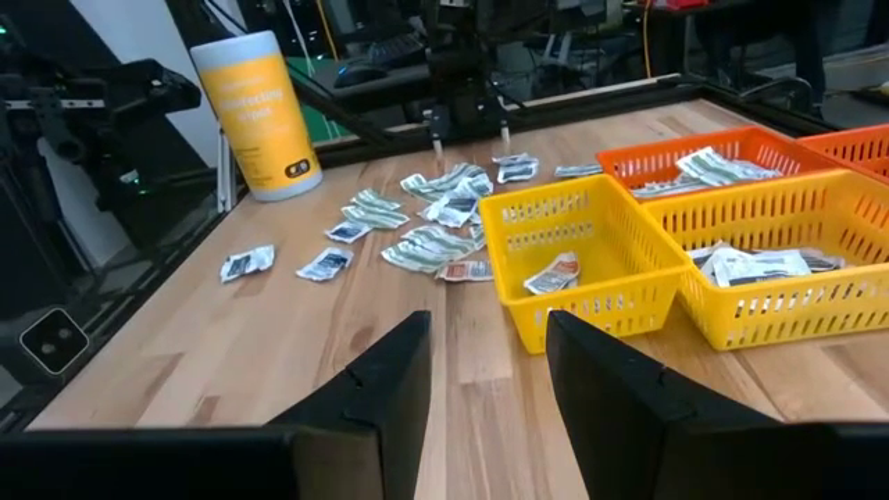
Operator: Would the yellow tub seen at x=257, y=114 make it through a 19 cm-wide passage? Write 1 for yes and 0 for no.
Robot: 1
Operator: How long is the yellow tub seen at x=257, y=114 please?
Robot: 21 cm.
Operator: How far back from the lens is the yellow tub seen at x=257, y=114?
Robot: 59 cm.
